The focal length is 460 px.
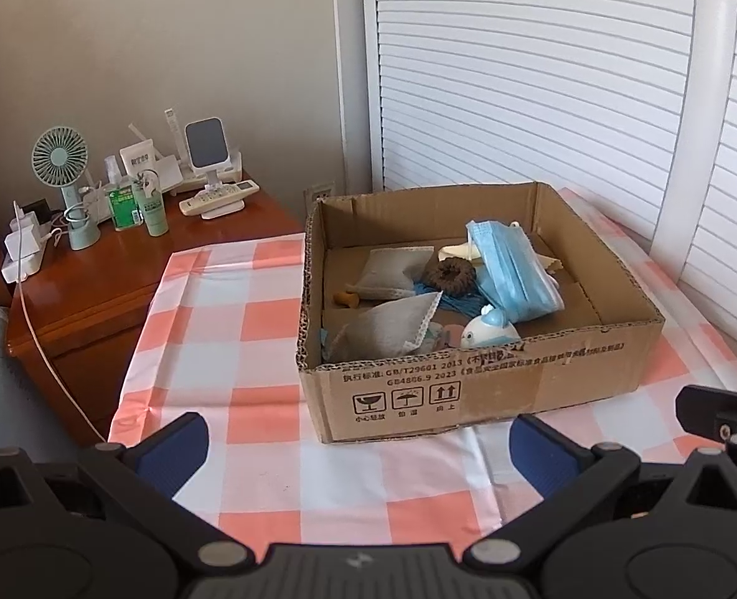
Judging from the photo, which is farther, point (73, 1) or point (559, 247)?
point (73, 1)

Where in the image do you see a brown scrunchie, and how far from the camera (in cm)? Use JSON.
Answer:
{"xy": [448, 276], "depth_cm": 39.8}

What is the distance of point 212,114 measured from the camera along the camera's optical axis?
2.863ft

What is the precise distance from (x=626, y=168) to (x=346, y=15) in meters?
0.71

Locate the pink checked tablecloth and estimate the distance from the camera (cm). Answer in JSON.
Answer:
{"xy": [239, 325], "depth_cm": 40.4}

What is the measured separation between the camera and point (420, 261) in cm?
41.2

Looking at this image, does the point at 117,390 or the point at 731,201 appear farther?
the point at 117,390

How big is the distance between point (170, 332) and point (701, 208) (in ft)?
1.82

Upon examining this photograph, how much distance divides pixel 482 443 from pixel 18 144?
956mm

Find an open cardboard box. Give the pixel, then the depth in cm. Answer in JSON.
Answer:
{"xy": [488, 387], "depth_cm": 27.9}

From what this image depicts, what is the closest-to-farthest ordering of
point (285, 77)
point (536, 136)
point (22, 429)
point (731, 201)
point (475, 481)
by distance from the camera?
point (475, 481), point (731, 201), point (22, 429), point (536, 136), point (285, 77)

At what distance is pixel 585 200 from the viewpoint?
22.53 inches

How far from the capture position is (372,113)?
101.8 cm

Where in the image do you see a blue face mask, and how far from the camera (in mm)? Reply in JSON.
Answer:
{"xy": [510, 268], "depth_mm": 341}

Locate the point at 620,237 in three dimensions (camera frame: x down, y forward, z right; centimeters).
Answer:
(-7.4, 49.0, 29.9)

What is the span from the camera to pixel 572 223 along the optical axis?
0.39 metres

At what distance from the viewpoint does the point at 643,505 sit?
78mm

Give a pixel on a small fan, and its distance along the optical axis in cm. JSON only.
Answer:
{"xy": [63, 170], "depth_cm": 59.6}

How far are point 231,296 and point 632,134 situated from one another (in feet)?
1.59

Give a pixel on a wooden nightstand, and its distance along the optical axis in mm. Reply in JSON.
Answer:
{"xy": [114, 276], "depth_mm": 579}

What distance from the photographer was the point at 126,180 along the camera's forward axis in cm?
65.3

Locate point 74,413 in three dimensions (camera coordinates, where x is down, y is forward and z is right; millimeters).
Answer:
(163, 563, -426)

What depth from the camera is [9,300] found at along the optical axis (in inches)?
23.75
